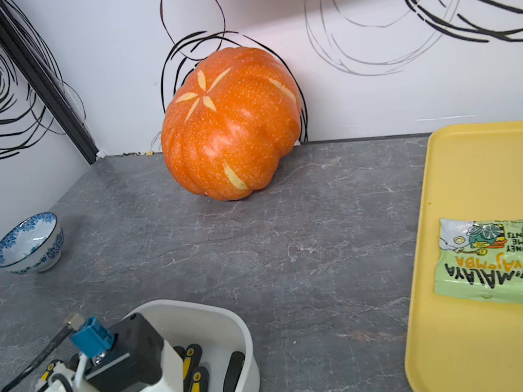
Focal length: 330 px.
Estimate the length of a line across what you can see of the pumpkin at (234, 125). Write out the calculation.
Actual size ≈ 19.1 cm
Endpoints: (179, 89), (281, 156)
Apparent size = sqrt((281 - 179)^2 + (156 - 89)^2) = 122 px
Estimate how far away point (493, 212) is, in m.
0.364
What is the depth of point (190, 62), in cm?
60.8
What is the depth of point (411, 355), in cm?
28.9
